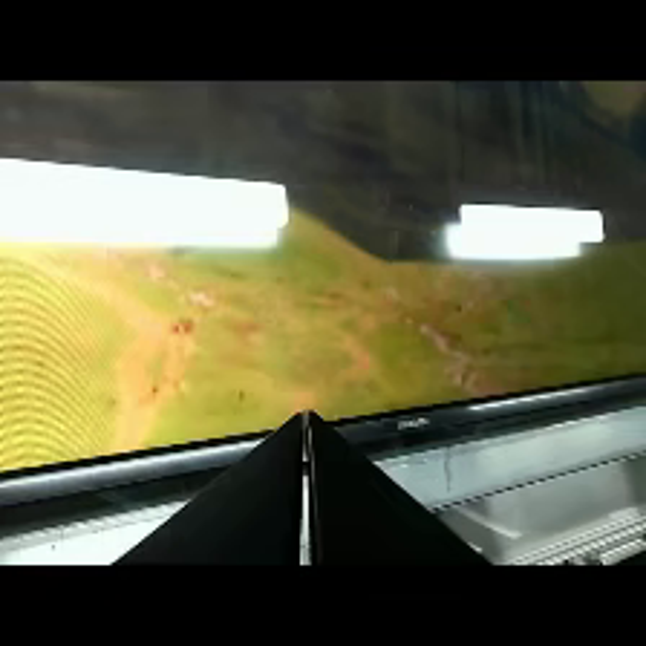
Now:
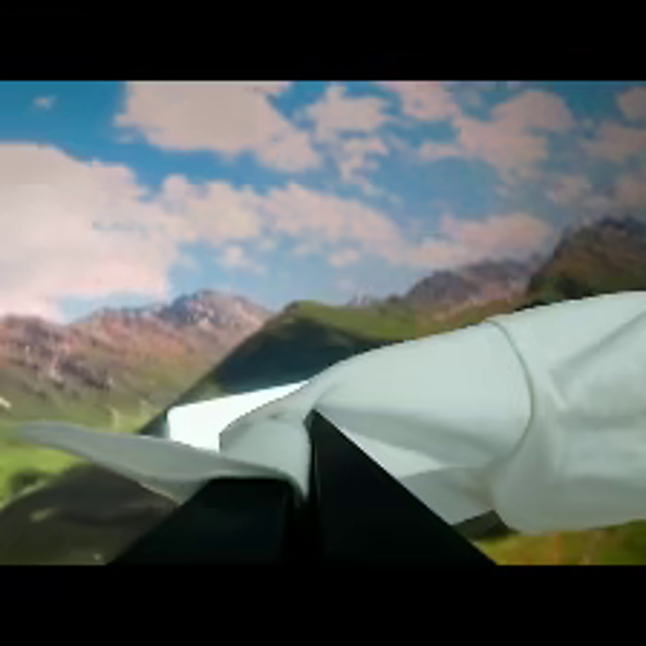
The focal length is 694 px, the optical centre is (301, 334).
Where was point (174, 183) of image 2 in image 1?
out of view
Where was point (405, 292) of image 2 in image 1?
out of view
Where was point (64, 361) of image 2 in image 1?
out of view
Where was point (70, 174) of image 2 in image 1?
out of view
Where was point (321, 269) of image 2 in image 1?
out of view
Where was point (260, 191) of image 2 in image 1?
out of view
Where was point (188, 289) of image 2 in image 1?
out of view
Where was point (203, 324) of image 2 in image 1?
out of view
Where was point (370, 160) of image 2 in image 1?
out of view
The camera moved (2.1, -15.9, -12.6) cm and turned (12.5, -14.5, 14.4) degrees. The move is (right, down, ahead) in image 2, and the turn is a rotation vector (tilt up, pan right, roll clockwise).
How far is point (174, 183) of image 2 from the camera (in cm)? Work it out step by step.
In image 1: out of view, so can't triangulate
Depth by eye ≈ 65.7 cm
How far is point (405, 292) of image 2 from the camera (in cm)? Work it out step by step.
In image 1: out of view, so can't triangulate
Depth by eye ≈ 68.1 cm
